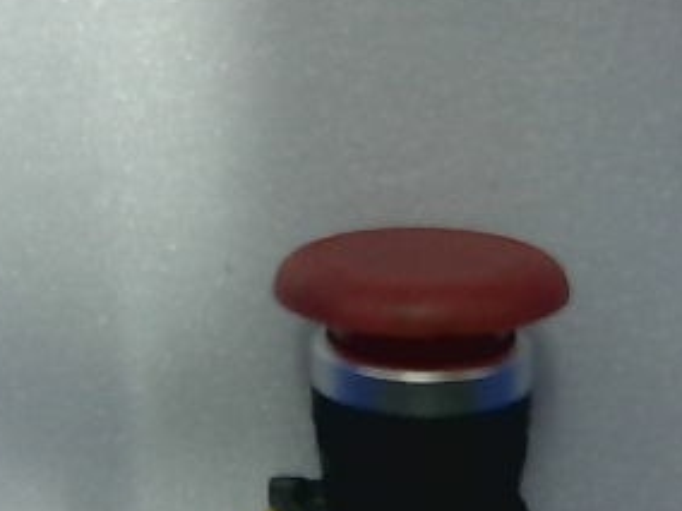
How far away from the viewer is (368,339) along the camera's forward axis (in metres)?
0.14

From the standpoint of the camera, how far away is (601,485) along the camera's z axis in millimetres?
176

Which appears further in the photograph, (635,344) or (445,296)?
(635,344)

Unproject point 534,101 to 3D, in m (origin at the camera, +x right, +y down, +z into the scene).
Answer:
(0.029, -0.023, 0.165)

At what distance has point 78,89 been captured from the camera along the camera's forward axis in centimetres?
16.2

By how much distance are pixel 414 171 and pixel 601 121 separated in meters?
0.03

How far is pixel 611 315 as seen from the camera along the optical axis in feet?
0.56

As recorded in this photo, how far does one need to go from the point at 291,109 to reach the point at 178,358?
0.137 feet

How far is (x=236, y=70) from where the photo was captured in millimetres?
163

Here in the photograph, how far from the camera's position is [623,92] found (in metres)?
0.17

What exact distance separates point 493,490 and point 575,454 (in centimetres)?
3.2

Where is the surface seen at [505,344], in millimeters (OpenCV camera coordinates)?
(21, 11, 144)

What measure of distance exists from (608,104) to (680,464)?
0.188ft

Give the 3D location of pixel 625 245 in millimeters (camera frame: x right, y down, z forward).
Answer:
(43, -1, 169)

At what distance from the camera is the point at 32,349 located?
169 millimetres

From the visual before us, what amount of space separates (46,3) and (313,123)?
4.2cm

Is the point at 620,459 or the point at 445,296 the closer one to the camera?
the point at 445,296

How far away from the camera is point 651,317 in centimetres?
17.1

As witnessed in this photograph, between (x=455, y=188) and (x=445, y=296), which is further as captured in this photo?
(x=455, y=188)

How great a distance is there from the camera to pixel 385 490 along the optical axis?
0.474 feet

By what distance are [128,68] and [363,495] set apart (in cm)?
7.0
